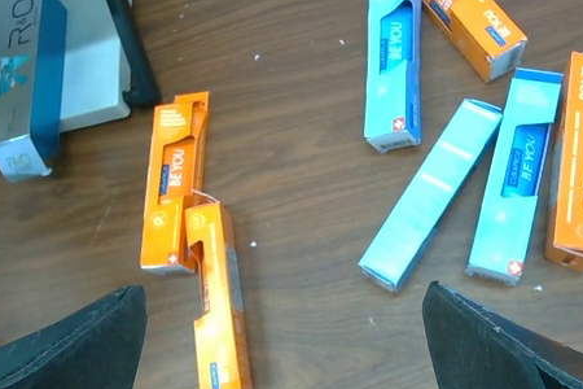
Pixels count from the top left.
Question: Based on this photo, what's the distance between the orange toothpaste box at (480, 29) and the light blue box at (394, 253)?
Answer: About 20.3 centimeters, straight-line.

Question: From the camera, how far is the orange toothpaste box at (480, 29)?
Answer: 41.6 centimeters from the camera.

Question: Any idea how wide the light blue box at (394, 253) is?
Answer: 3.3 centimeters or so.

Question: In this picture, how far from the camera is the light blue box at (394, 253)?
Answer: The light blue box at (394, 253) sits about 38.0 centimeters away.

